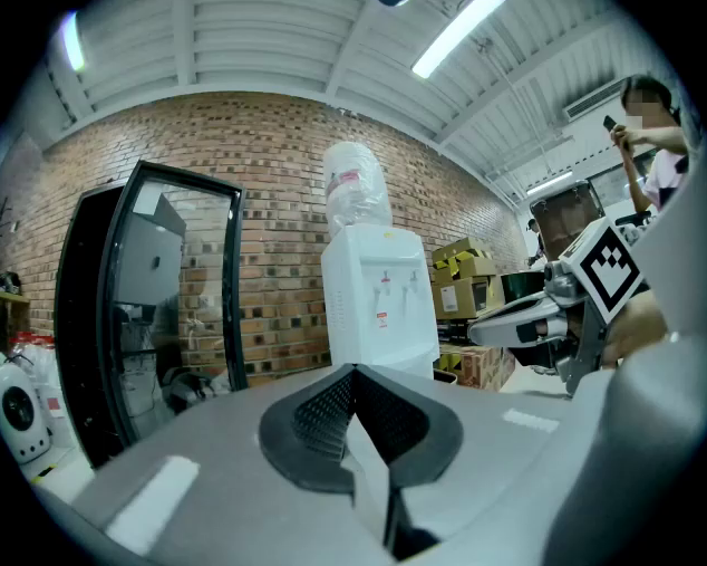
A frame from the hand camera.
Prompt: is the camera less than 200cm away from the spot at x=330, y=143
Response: Yes

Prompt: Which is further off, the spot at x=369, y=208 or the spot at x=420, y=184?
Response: The spot at x=420, y=184

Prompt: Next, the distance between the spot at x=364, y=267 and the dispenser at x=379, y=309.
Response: Approximately 12.9cm

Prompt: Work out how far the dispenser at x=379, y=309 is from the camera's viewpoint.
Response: Approximately 47.2cm

